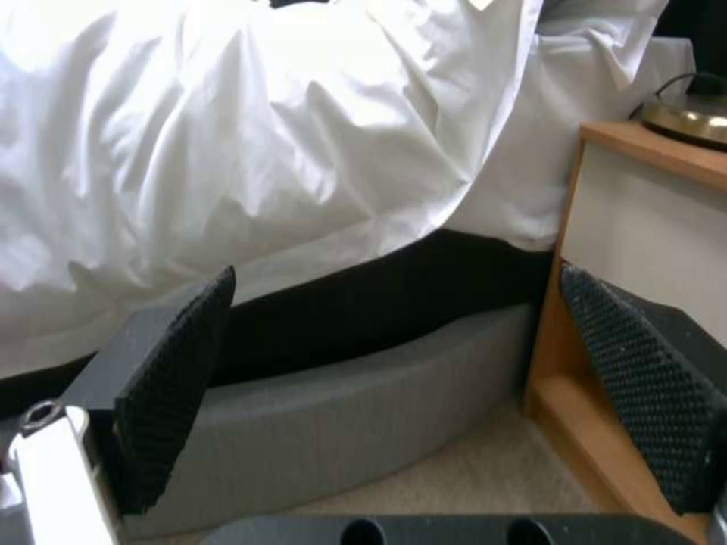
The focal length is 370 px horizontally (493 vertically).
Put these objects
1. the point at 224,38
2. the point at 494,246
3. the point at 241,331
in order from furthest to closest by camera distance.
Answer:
the point at 494,246, the point at 241,331, the point at 224,38

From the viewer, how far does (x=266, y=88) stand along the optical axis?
34.9cm

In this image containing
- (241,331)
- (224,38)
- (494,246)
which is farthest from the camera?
(494,246)

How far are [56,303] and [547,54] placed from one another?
1.928ft

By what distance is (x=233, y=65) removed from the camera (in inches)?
13.38

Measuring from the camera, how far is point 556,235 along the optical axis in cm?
56.4

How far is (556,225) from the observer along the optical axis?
1.832 feet

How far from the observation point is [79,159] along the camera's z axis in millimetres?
317

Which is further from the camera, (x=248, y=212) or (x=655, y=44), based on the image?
(x=655, y=44)

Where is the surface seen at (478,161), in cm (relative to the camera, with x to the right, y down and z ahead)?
(11.8, -8.8, 38.0)

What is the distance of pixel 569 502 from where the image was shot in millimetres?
582

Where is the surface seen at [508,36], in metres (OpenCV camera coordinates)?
(0.135, -0.167, 0.341)

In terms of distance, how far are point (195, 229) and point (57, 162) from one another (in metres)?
0.117

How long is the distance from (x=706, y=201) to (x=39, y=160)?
630 millimetres

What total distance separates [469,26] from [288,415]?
403mm

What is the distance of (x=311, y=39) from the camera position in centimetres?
35.8

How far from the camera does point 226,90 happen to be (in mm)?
339

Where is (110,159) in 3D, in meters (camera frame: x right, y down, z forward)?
(-0.227, -0.077, 0.324)

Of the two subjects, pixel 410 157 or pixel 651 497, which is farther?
pixel 651 497

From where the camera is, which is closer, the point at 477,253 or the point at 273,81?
the point at 273,81

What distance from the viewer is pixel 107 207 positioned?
33.0 centimetres

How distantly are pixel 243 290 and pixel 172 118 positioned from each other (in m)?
0.147

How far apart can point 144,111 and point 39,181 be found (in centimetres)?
9.7
